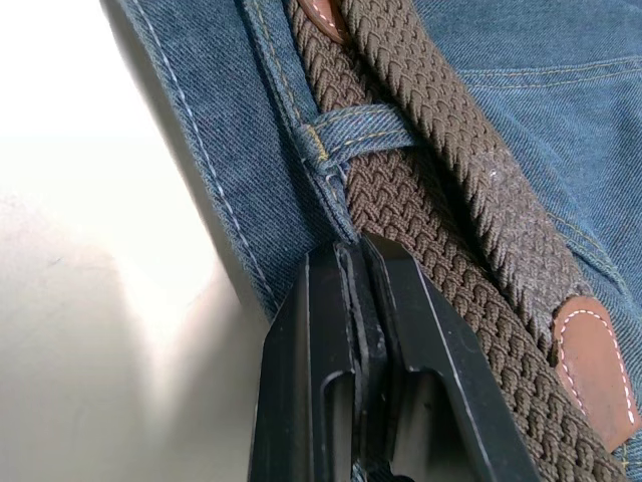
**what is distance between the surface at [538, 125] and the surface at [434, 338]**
11.4 cm

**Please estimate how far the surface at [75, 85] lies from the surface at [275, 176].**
5.1 cm

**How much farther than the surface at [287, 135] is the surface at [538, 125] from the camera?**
4.5 cm

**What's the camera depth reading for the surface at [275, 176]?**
9.4 cm

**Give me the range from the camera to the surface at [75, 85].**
9.0 cm

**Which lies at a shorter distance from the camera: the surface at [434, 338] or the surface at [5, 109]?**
the surface at [434, 338]

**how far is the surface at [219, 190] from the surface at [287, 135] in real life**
2.1 cm

